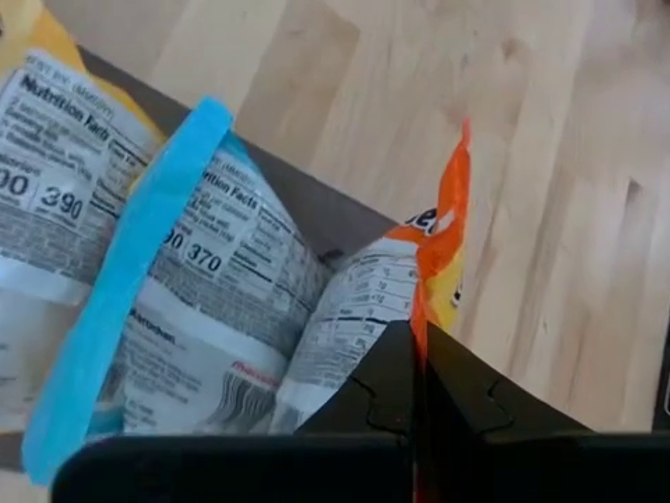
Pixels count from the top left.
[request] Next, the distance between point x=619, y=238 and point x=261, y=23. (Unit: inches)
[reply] 13.3 inches
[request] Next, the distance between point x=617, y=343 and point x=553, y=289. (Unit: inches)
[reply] 3.5 inches
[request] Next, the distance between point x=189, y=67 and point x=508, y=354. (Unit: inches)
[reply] 10.9 inches
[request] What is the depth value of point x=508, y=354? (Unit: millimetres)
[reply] 320 millimetres
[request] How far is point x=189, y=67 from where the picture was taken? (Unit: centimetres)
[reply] 24.6 centimetres
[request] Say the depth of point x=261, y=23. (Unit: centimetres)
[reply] 26.5 centimetres
